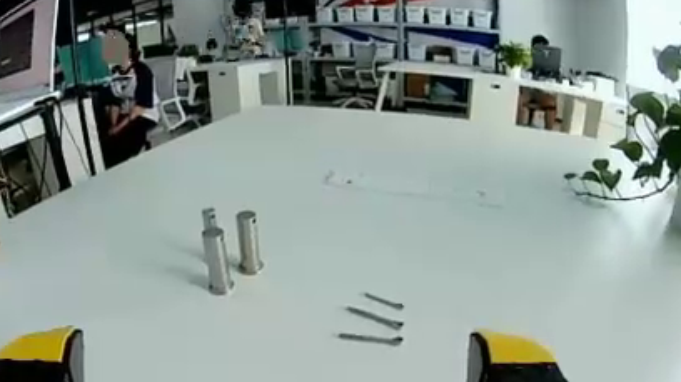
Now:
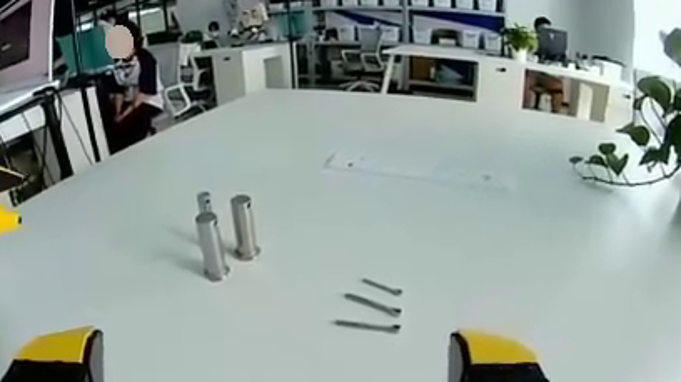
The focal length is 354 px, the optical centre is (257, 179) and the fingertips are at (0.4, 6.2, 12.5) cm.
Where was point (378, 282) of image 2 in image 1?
[379, 297]
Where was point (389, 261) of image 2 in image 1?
[389, 276]
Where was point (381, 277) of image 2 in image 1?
[382, 292]
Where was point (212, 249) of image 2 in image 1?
[218, 264]
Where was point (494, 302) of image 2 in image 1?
[493, 315]
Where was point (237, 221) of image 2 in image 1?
[242, 236]
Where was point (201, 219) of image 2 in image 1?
[207, 234]
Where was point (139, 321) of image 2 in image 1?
[142, 333]
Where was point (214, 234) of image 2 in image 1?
[220, 249]
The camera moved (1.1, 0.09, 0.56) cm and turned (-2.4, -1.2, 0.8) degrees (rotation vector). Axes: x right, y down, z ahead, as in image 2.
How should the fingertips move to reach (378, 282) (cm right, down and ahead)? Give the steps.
In image 1: (379, 297)
Lens distortion: too large to triangulate
Depth by eye ≈ 30.1 cm
Right of the camera ≈ 11.1 cm
Down from the camera ≈ 9.4 cm
Offset = (right, down, depth) - fingertips = (11.1, 9.4, 30.1) - (0.4, 6.2, 12.5) = (10.7, 3.2, 17.6) cm
Is that point where the fingertips would close? no
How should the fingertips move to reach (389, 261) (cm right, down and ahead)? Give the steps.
In image 1: (389, 276)
Lens distortion: small
Corrected for the turn = (389, 276) rotated by (2.4, 1.2, -0.8) degrees = (397, 259)
Disparity in x = 397 - 389 = 8 px, too small to triangulate
Depth by eye ≈ 32.8 cm
Right of the camera ≈ 13.2 cm
Down from the camera ≈ 8.1 cm
Offset = (right, down, depth) - fingertips = (13.2, 8.1, 32.8) - (0.4, 6.2, 12.5) = (12.8, 1.9, 20.3) cm
Is that point where the fingertips would close? no
